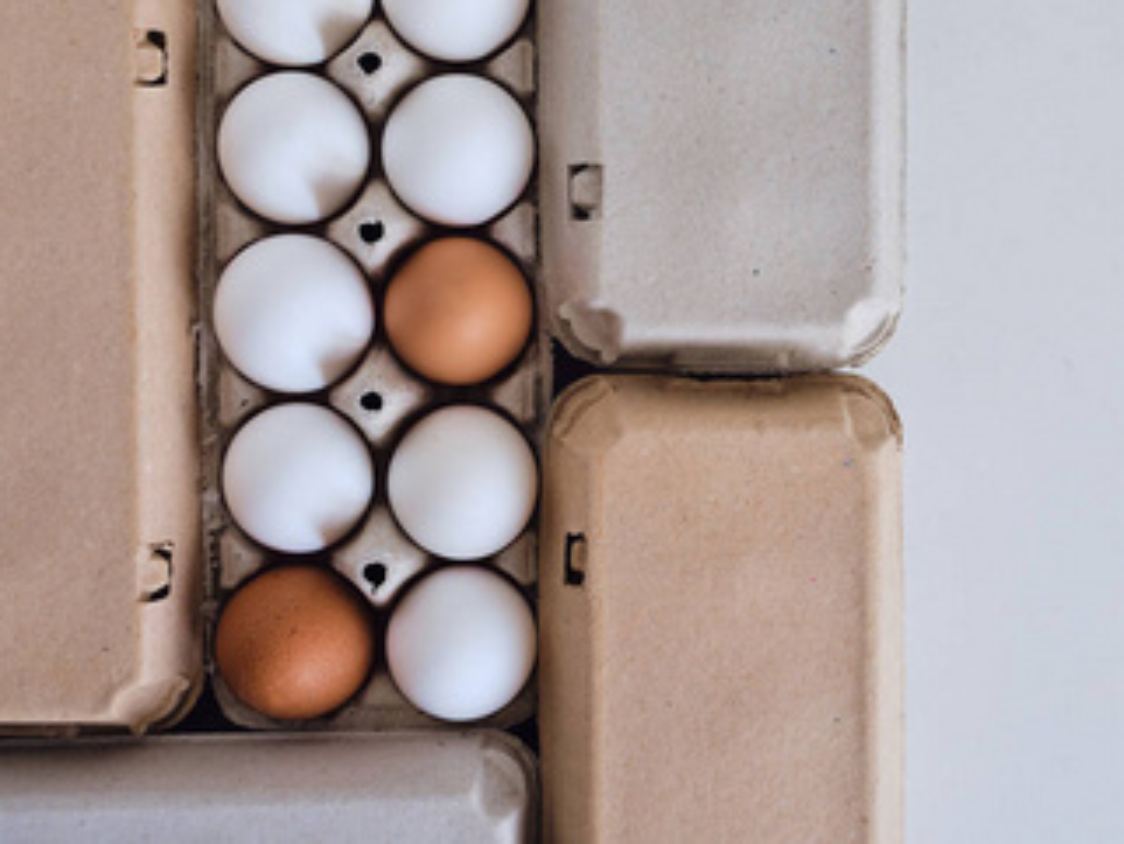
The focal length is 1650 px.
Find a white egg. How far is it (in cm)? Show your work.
Location: (292, 313)
Edges: (218, 285), (365, 341)
Span in pixels = √((365 - 218)² + (341 - 285)²) = 157 px
Real span ≈ 4.4 cm
Distance from the camera = focal length × real span / span in pixels = 1650 × 4.4 / 157 = 46.2 cm
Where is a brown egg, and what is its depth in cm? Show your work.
Location: (295, 642)
Edges: (215, 660), (372, 625)
Span in pixels = √((372 - 215)² + (660 - 625)²) = 161 px
Real span ≈ 4.5 cm
Distance from the camera = focal length × real span / span in pixels = 1650 × 4.5 / 161 = 46.1 cm
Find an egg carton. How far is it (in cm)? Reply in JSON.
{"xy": [379, 257], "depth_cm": 47.2}
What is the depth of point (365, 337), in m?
0.47
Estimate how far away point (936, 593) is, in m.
0.51
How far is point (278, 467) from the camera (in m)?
0.46
